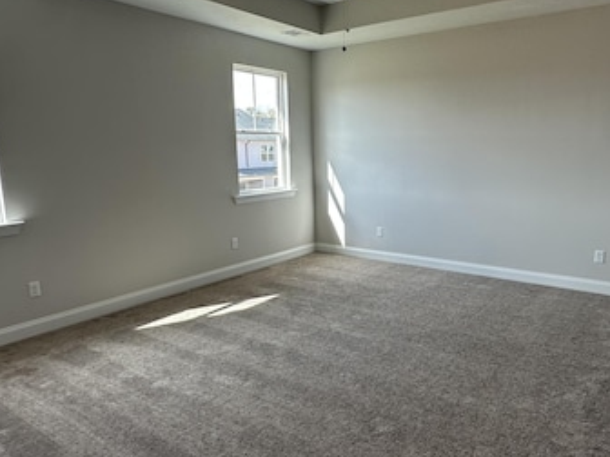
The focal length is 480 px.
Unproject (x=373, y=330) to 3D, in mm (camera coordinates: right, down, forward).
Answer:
(565, 826, 3793)

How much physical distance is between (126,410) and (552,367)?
268cm

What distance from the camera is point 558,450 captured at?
7.29ft

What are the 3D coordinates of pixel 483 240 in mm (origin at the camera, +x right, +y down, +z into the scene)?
(2007, 134, 5165)

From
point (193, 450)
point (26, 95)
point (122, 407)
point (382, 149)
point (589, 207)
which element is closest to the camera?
point (193, 450)

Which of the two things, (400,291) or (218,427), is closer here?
(218,427)

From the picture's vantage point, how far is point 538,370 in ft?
9.86

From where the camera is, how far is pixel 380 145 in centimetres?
580

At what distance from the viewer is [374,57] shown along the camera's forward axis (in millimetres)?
5682

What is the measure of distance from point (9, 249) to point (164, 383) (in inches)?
67.4

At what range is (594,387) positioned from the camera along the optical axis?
277cm

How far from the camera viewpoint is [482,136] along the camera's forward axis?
501 centimetres

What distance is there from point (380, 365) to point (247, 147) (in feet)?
10.8

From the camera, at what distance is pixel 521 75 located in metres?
4.66

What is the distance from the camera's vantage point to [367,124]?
19.3 feet

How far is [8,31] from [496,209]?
15.0 feet

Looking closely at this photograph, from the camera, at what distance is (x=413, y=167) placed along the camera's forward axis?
5565mm

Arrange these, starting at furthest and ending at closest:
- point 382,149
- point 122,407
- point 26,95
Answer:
point 382,149 > point 26,95 > point 122,407

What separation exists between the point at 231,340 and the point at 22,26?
2.79 meters

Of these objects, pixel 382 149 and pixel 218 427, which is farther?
pixel 382 149

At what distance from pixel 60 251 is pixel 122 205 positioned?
654 mm

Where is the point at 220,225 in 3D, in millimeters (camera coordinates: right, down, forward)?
(-900, -24, 5373)

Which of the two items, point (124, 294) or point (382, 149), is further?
point (382, 149)
